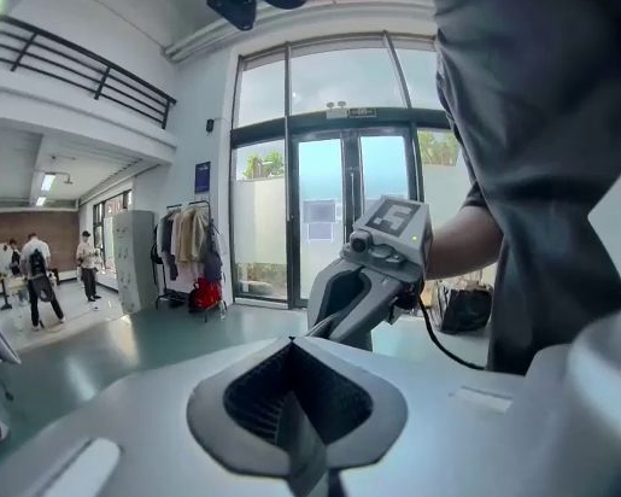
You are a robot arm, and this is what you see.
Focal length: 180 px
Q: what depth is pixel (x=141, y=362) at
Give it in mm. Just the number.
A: 1063
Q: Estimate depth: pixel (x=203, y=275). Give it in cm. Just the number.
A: 207.6
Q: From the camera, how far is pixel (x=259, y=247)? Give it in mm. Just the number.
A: 2527
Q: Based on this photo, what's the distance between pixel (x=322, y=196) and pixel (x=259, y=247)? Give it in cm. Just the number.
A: 113.0
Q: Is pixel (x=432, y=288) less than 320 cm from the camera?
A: yes
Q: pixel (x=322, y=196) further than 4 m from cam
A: no
